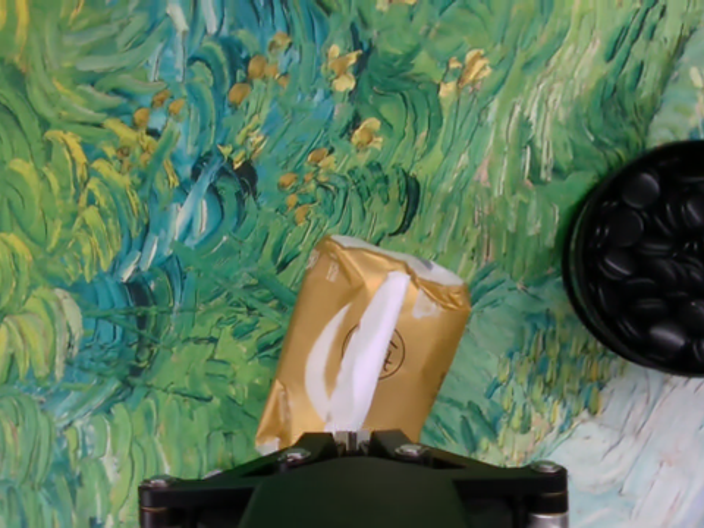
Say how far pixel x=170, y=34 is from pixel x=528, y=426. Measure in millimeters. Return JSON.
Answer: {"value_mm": 346}
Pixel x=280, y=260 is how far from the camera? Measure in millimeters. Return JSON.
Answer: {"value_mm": 434}
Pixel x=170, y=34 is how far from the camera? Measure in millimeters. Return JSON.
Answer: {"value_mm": 448}
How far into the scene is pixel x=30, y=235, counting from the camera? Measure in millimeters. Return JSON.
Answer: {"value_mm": 454}
